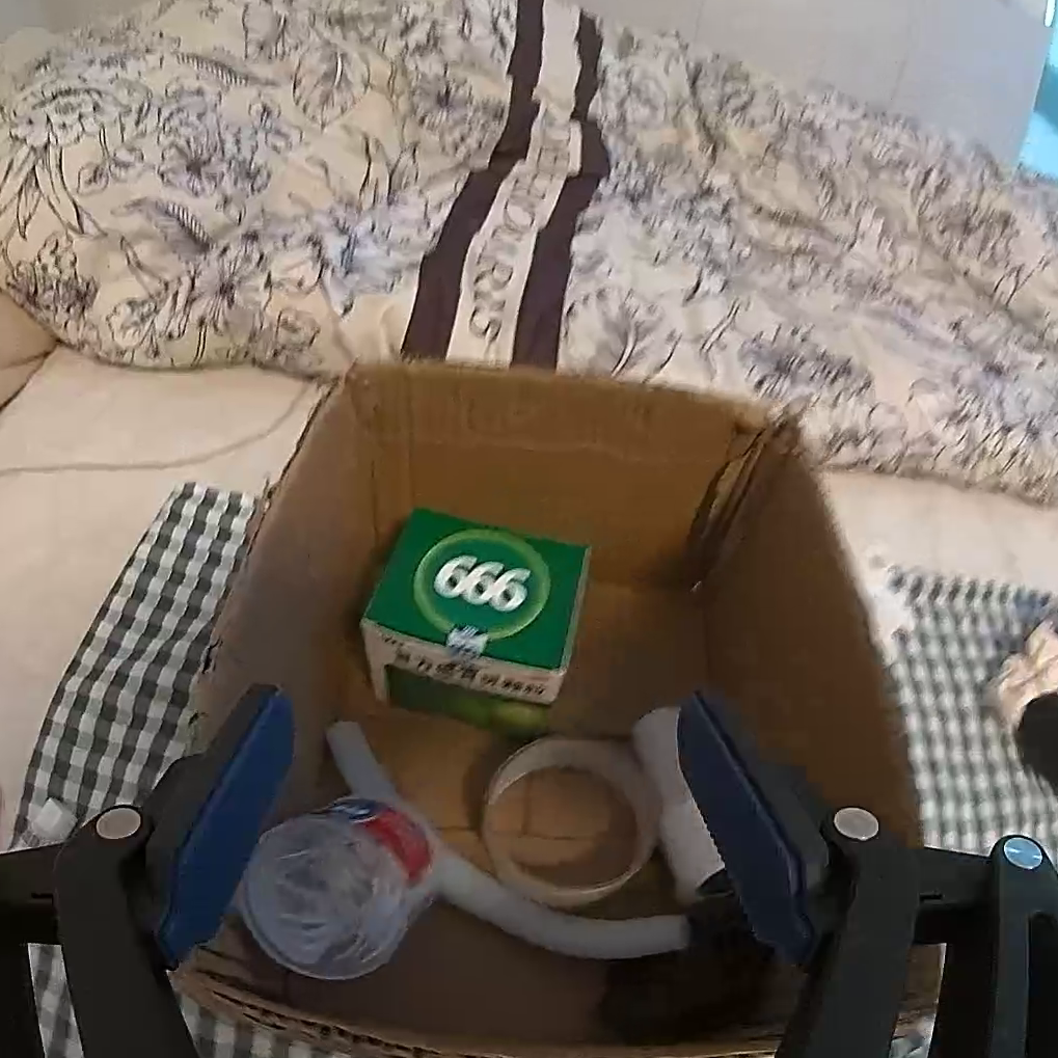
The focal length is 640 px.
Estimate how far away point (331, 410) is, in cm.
26.9
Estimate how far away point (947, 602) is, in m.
0.38
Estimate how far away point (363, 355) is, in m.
0.47
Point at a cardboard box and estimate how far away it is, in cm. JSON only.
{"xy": [719, 573], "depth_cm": 35.7}
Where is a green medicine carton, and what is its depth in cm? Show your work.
Pixel: (470, 616)
Endpoints: (371, 598), (572, 646)
Apparent size = √((572 − 371)² + (646 − 598)²) = 207 px
True size ≈ 9.1 cm
Depth = focal length × true size / apparent size = 640 × 9.1 / 207 = 28.1 cm
